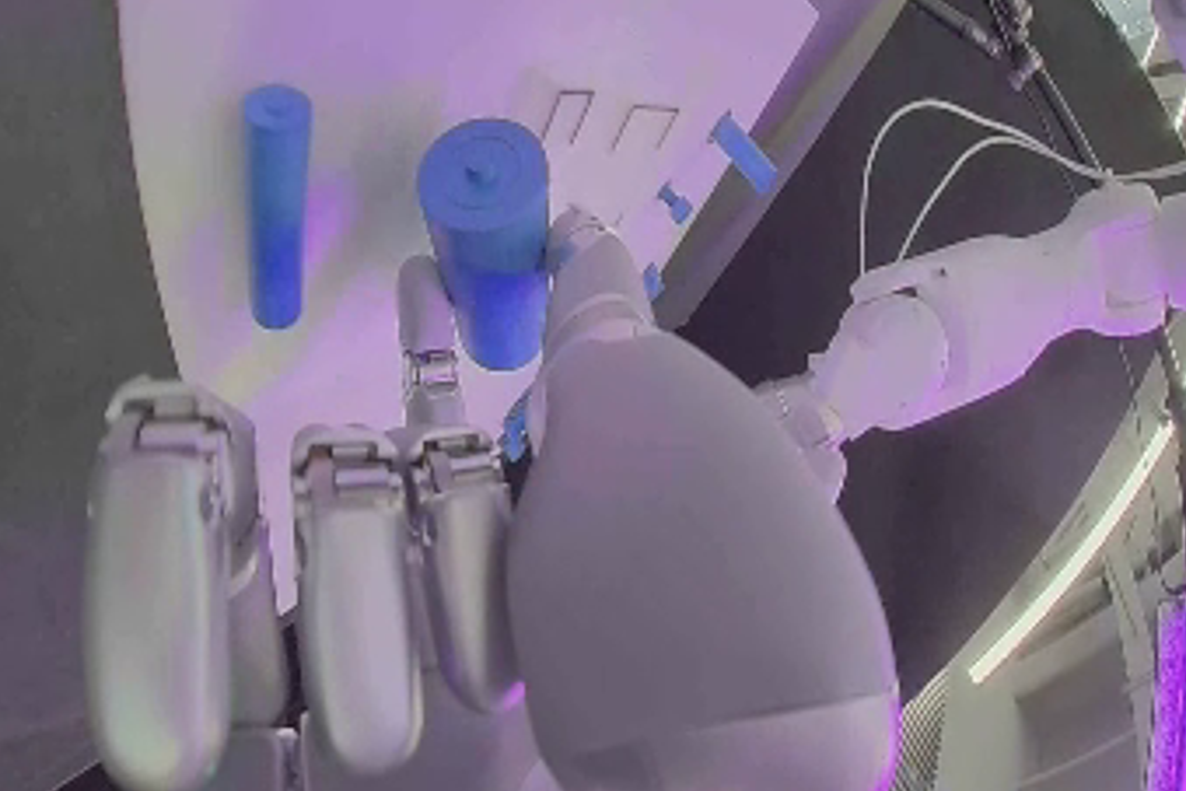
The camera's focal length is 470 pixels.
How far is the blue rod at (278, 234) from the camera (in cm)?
9.2
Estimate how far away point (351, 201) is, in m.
0.124
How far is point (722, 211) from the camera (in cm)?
47.3
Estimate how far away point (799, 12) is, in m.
0.246
